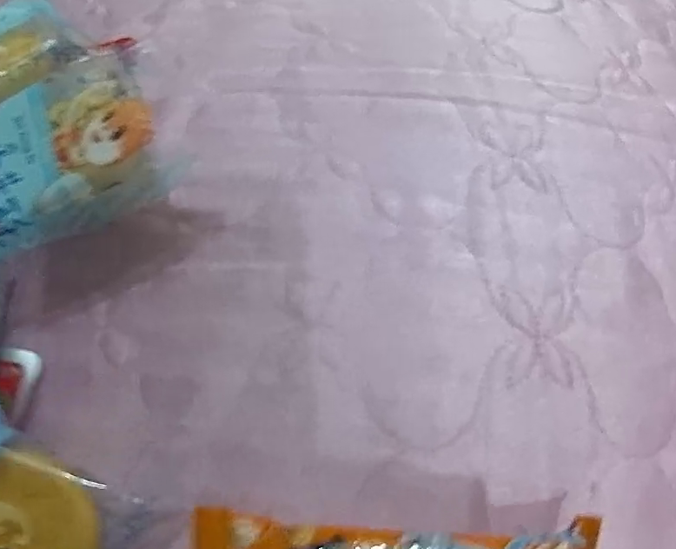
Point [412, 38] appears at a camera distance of 23.4 centimetres.
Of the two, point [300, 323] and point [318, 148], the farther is point [318, 148].
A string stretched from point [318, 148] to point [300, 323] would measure 7.3 centimetres.
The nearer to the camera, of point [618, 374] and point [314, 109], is point [618, 374].
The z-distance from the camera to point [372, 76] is 22.1 centimetres.
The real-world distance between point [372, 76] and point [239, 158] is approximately 7.1 centimetres.
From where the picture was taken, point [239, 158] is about 20.1 centimetres away.
